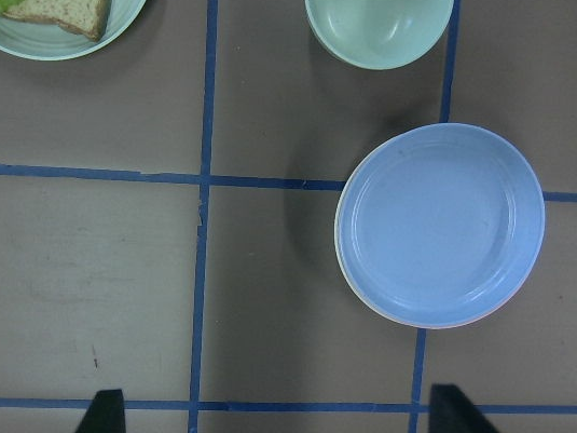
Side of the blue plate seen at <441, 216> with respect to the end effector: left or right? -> Right.
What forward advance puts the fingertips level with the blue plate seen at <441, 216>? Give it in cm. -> Roughly 36.5 centimetres.
